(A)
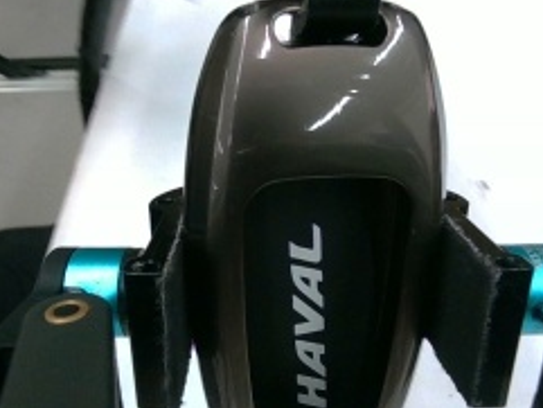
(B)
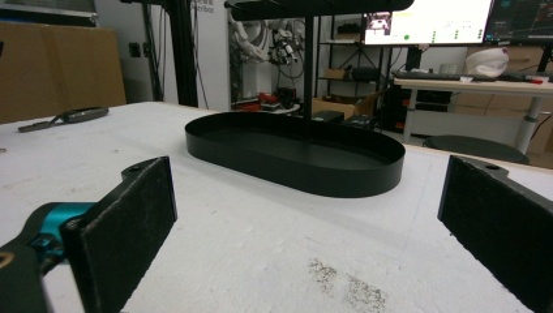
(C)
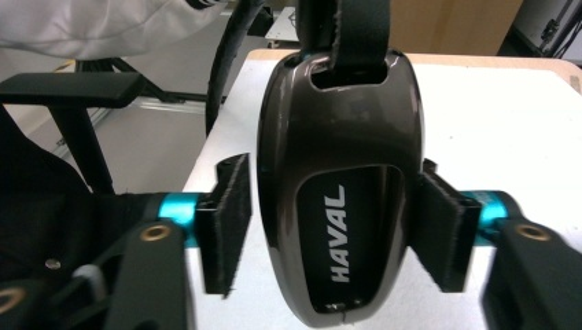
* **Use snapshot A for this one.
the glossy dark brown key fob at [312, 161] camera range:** 0.07 m
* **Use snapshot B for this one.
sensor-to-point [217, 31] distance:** 2.52 m
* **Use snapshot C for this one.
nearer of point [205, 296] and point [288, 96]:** point [288, 96]
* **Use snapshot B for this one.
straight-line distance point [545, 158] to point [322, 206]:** 2.68 m
